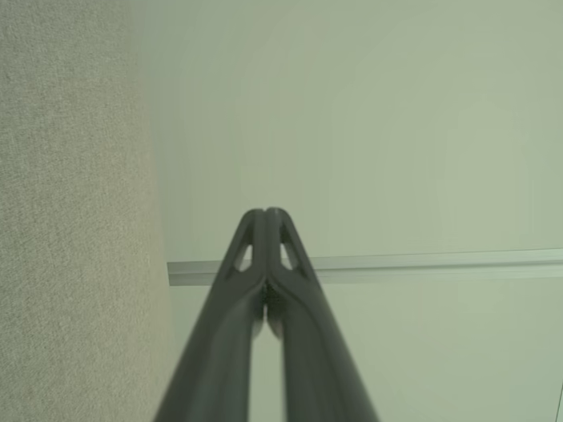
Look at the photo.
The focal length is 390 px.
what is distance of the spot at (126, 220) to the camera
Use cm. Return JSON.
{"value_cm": 38.2}
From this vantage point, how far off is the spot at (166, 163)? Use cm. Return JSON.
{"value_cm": 80.9}
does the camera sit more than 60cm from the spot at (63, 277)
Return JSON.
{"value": false}
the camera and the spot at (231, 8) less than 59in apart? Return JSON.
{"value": true}
